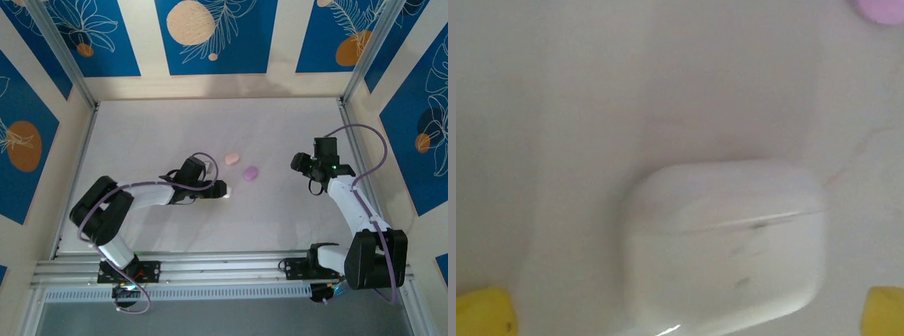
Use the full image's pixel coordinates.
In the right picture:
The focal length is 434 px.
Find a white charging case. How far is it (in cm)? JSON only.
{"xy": [726, 249], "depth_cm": 11.2}
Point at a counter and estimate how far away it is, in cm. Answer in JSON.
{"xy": [494, 50], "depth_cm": 9.6}
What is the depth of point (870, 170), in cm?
16.4
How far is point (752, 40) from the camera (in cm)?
13.5
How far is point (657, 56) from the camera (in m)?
0.118
